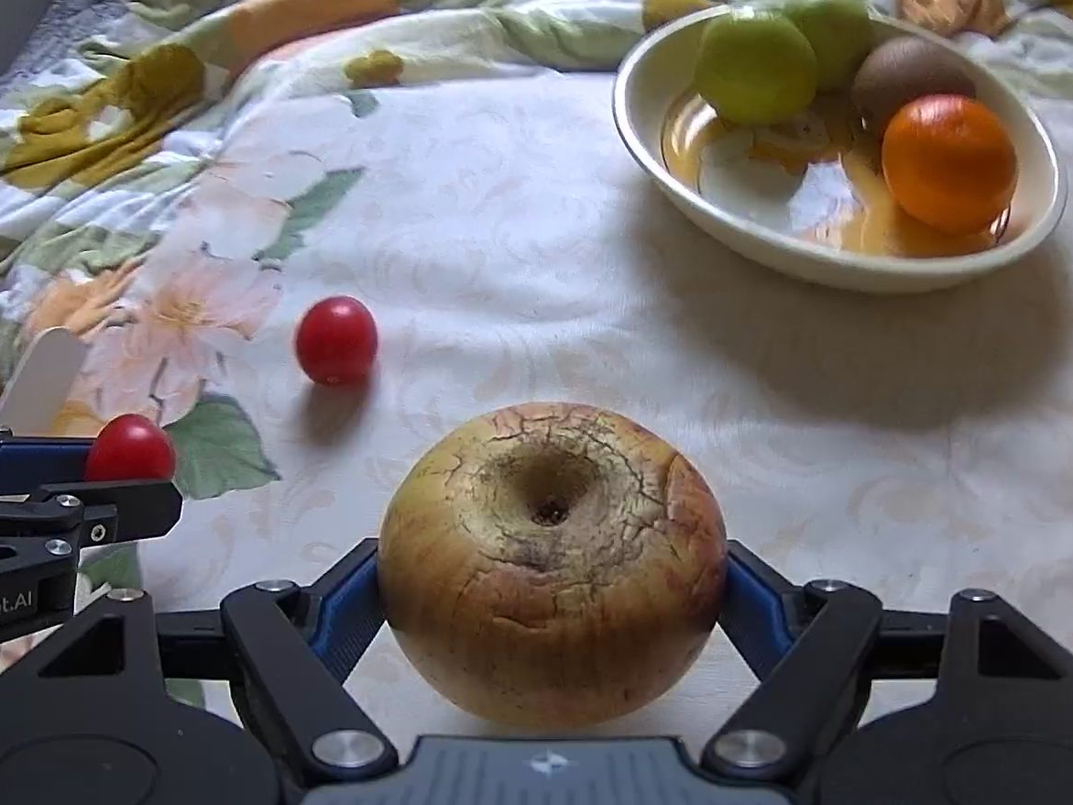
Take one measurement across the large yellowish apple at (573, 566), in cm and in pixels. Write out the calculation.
Physical size ≈ 6.1 cm
Edges: (377, 566), (725, 566)
Apparent size = 725 − 377 = 348 px
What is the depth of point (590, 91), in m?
0.319
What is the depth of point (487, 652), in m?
0.103
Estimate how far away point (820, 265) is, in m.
0.202
